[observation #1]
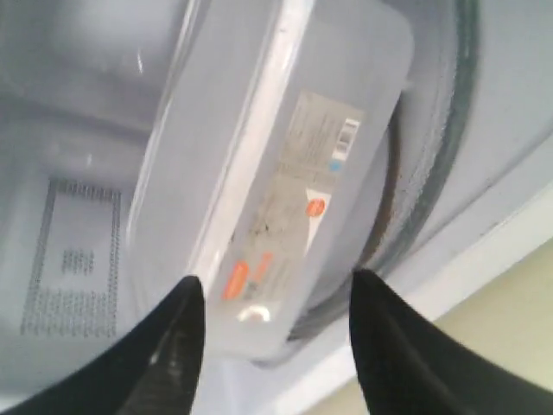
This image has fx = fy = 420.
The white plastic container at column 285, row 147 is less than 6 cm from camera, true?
no

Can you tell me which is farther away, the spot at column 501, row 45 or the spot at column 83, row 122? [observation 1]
the spot at column 83, row 122

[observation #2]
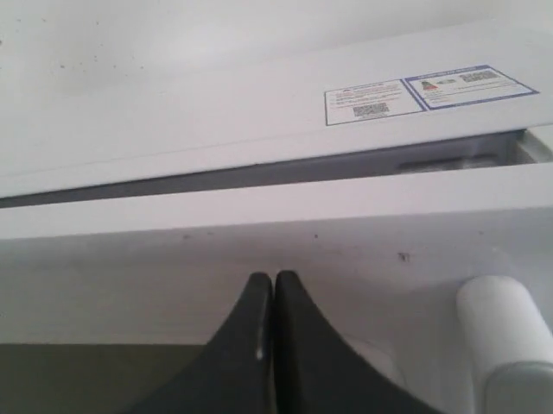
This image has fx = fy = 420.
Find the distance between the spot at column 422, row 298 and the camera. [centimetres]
12.7 cm

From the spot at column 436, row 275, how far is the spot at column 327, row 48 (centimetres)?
34.7 cm

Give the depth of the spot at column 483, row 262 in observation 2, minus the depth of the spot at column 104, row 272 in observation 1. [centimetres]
-18.8 cm

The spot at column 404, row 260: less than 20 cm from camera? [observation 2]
yes

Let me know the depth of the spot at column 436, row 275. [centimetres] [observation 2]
12.3 cm

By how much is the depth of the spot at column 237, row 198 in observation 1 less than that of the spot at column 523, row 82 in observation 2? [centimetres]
6.0 cm

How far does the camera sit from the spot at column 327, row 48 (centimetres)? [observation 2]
42.8 cm

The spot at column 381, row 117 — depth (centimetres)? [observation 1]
15.9 cm

